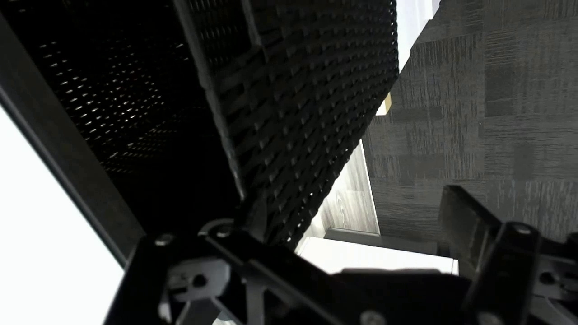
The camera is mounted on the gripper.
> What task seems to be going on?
The gripper seems to be reaching for or handling the dark woven basket.
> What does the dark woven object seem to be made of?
Woven plastic or wicker
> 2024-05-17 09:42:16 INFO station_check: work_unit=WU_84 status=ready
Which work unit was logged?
WU_84
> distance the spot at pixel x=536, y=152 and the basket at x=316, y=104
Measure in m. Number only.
1.322
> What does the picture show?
A tilted close-up from a gripper camera shows a dark woven basket-like object, with black gripper parts along the bottom edge and a grey patterned floor to the right.
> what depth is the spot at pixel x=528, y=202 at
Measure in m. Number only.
1.327
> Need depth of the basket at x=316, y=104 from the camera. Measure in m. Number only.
0.227
